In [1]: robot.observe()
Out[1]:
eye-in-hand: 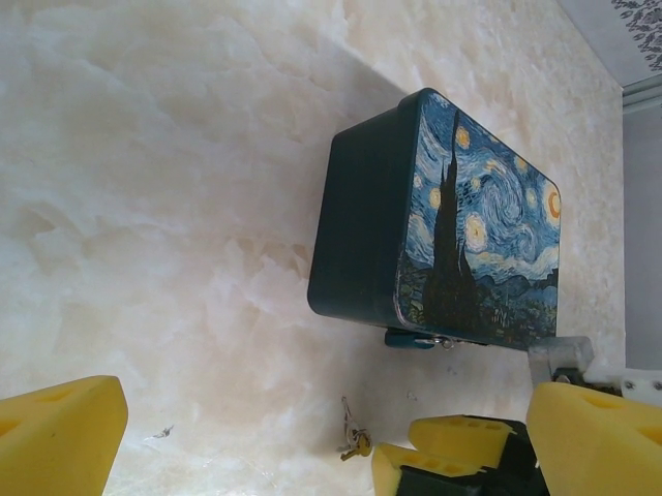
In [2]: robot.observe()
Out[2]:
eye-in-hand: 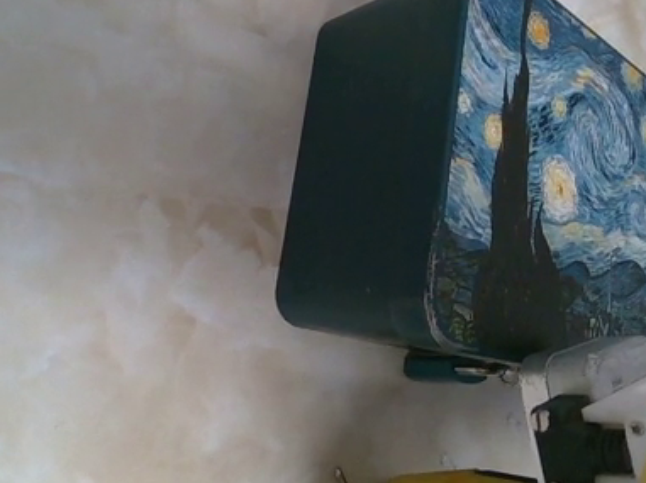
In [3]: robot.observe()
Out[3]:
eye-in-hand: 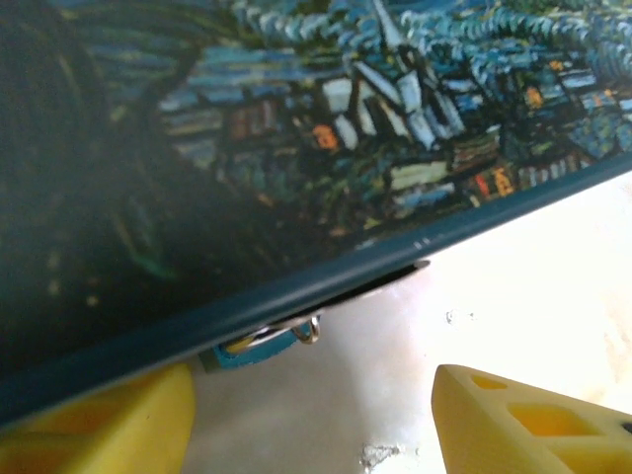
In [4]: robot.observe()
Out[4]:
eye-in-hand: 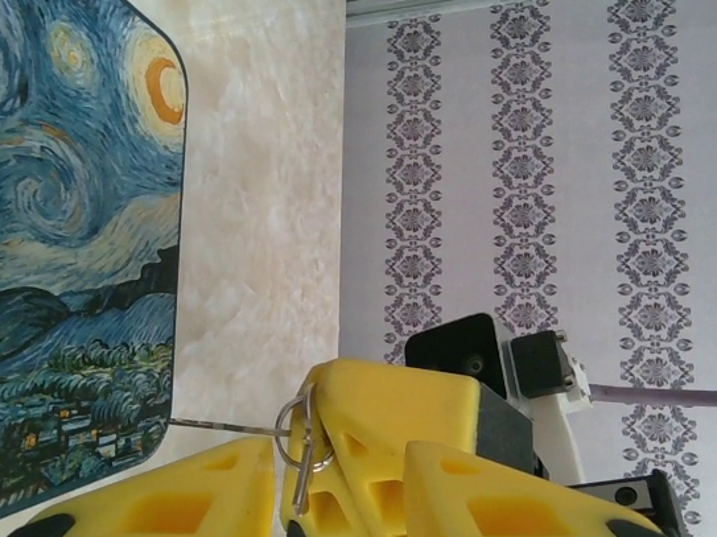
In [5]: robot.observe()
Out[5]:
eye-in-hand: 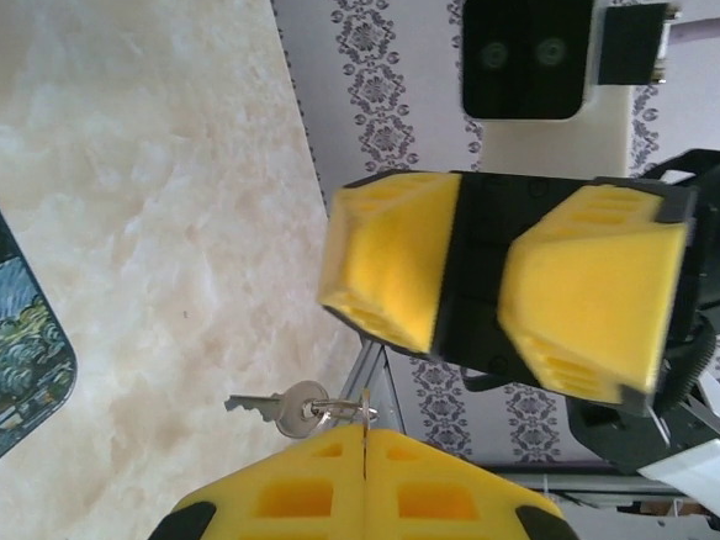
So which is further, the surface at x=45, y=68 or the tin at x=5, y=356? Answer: the surface at x=45, y=68
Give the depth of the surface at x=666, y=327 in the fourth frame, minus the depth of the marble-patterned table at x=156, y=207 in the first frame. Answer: 37.9 cm
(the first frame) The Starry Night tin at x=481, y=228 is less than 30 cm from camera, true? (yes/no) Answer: yes
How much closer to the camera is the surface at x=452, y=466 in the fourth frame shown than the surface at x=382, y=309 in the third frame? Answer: 4.1 cm
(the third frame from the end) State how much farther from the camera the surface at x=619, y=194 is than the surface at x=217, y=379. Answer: 8.8 cm
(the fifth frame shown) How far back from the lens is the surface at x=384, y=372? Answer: 72.3 cm
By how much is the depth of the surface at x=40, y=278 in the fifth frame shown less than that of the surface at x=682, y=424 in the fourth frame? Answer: 32.9 cm
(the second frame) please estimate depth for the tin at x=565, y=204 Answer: 23.3 cm
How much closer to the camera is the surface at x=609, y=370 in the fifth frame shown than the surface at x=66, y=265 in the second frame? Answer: 10.2 cm
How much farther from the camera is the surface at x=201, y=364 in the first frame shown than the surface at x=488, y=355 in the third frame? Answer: 7.3 cm
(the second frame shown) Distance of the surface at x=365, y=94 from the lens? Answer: 22.7 cm
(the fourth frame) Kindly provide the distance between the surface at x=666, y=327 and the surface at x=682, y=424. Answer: 10.3 cm
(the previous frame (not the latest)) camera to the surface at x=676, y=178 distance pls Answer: 59.2 cm
